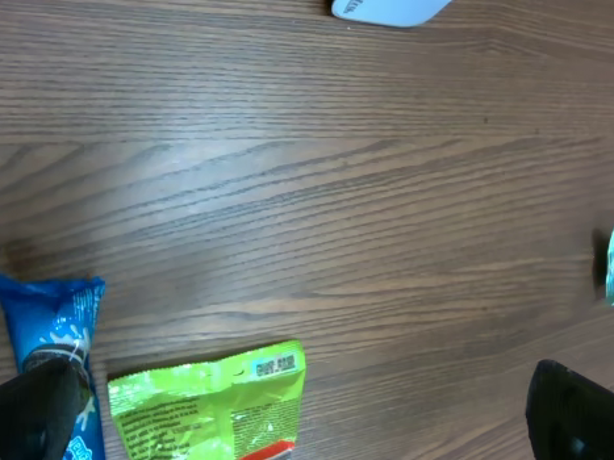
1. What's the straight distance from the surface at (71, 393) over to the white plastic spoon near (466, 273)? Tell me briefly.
This photo doesn't show any white plastic spoon.
2. In this image, is the surface at (83, 141) over 20 cm away from the camera? Reply YES or NO.
YES
3. Is there a green snack bag in view? Reply YES or NO.
YES
4. Can you measure the surface at (116, 166) to the surface at (13, 100)? Tell me briefly.
About 7.0 cm.
